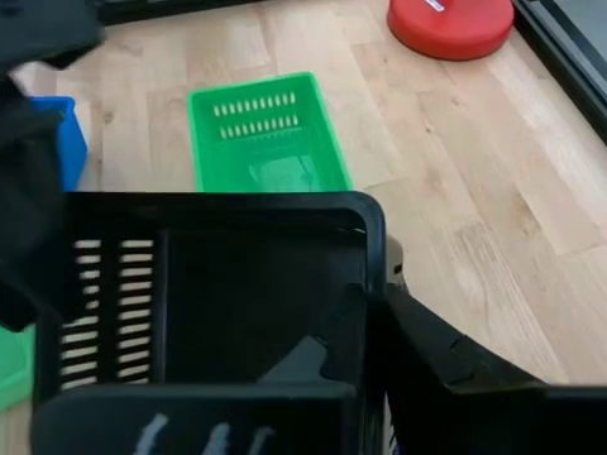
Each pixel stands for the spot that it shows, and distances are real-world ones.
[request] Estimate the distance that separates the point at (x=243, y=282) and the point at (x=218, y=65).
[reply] Estimated: 37 cm.
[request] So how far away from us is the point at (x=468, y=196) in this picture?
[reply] 36 cm from the camera.
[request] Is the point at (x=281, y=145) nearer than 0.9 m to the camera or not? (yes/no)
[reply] yes
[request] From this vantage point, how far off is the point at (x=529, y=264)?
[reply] Maybe 33 cm.
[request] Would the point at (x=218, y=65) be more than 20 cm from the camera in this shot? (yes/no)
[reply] yes
